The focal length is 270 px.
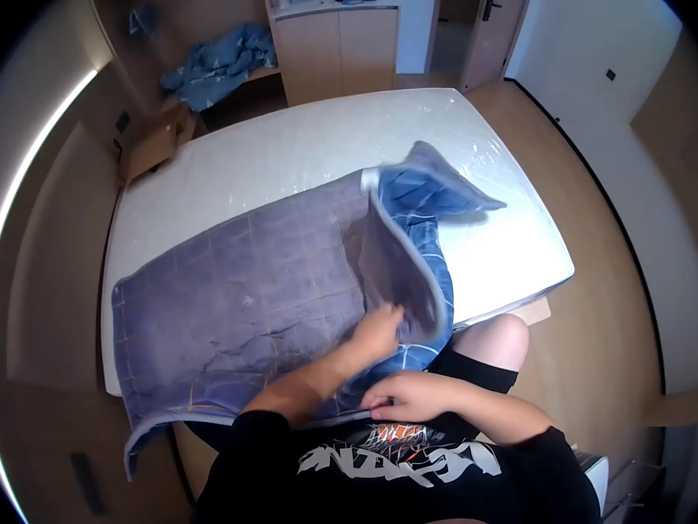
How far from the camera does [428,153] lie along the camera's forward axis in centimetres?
78.7

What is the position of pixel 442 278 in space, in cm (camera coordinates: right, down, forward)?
(25.6, 4.2, 70.4)

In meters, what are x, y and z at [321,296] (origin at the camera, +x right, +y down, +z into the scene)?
(-0.078, 0.097, 0.750)

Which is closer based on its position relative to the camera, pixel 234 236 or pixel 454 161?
pixel 234 236

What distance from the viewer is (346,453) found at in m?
0.257

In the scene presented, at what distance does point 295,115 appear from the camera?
41.57 inches

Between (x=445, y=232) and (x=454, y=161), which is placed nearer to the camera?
(x=445, y=232)

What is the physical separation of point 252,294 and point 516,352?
2.278 ft

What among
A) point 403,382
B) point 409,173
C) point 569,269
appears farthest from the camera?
point 569,269

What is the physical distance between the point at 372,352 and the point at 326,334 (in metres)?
0.299

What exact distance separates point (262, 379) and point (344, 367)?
25.1 centimetres

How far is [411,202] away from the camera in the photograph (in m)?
0.690

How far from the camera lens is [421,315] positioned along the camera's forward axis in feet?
1.333

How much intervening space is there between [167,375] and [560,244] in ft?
4.732

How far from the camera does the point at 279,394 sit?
0.344 m

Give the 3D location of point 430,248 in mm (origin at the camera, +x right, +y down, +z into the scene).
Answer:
(229, -38, 736)

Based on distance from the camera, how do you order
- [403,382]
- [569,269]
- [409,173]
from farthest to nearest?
[569,269]
[409,173]
[403,382]

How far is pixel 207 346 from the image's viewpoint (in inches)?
27.48

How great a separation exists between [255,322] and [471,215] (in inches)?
30.40

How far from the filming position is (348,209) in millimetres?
850

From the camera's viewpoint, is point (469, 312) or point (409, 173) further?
point (469, 312)

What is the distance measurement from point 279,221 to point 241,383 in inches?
20.14

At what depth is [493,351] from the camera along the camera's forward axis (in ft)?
1.493
